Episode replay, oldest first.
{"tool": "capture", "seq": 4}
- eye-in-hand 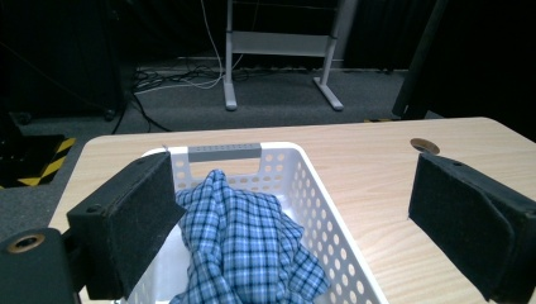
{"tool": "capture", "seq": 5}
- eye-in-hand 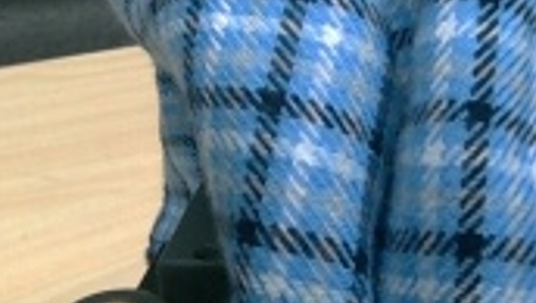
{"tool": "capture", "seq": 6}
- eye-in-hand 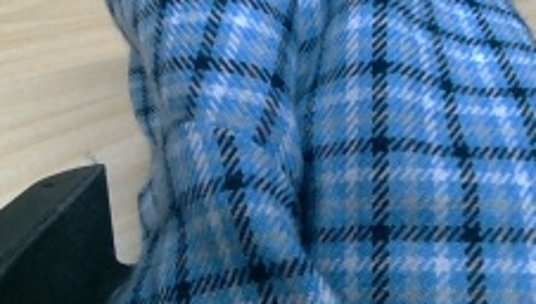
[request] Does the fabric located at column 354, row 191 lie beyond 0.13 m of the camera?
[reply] no
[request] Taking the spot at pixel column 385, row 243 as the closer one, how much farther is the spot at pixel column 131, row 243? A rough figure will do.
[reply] Something like 0.08 m.
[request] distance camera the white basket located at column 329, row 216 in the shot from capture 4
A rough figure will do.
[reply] Approximately 0.25 m.
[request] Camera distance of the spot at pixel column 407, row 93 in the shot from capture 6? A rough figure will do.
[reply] 0.07 m, roughly.
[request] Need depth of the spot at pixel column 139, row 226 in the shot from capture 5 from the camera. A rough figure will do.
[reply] The spot at pixel column 139, row 226 in the shot from capture 5 sits about 0.31 m away.
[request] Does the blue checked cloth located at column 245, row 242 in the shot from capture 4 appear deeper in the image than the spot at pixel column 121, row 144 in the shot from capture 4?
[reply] no
